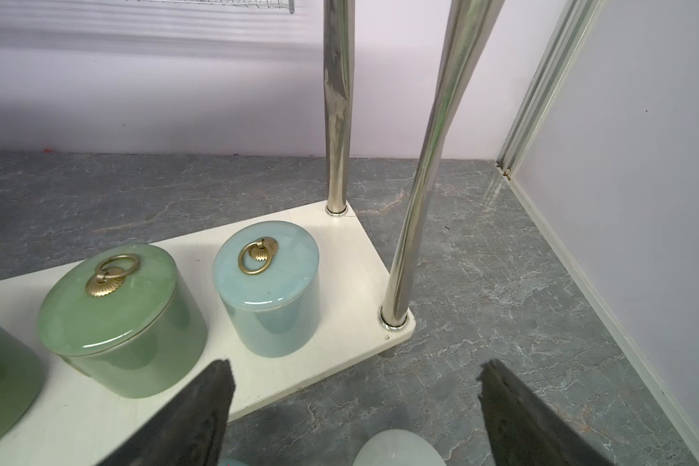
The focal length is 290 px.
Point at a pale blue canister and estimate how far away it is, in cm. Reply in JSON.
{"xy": [265, 267], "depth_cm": 20.9}
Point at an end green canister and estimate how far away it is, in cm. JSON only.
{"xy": [121, 319], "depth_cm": 18.4}
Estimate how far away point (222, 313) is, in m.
0.286
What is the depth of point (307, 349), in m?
0.268
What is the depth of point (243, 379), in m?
0.246
